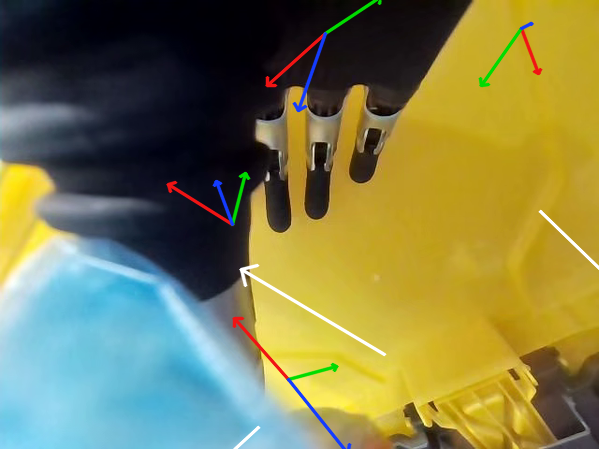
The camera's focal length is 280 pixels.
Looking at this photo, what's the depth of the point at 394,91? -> 74 mm
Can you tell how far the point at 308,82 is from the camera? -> 63 mm
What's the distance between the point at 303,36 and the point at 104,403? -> 87 mm
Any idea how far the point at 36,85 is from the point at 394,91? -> 73 mm
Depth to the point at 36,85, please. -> 39 mm
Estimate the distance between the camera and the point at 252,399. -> 64 mm
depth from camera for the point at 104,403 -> 64 mm
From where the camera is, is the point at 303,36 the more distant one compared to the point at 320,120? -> no
